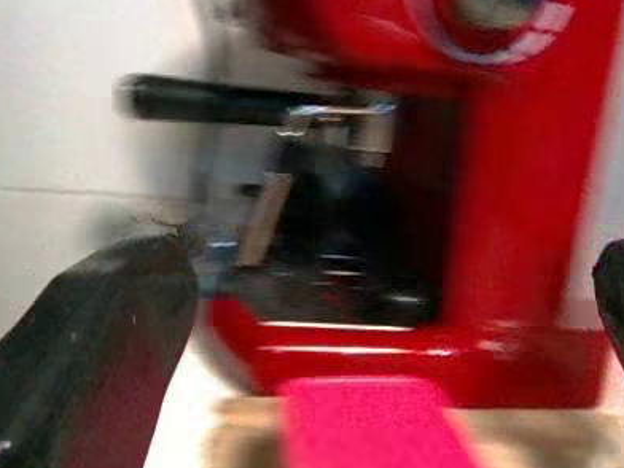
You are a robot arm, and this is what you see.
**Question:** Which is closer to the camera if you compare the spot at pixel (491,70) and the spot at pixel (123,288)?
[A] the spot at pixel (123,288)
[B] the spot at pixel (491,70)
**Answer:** A

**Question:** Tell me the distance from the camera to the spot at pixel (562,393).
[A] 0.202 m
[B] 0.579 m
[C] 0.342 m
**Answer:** C

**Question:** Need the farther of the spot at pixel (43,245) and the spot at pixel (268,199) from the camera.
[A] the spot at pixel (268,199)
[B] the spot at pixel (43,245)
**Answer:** B

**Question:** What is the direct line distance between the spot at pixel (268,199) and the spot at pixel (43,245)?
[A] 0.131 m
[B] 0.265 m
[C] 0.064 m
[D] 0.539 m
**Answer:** B

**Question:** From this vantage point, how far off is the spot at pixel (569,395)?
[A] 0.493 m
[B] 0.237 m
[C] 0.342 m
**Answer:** C

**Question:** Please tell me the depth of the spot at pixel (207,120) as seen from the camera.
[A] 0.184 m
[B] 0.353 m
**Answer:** B

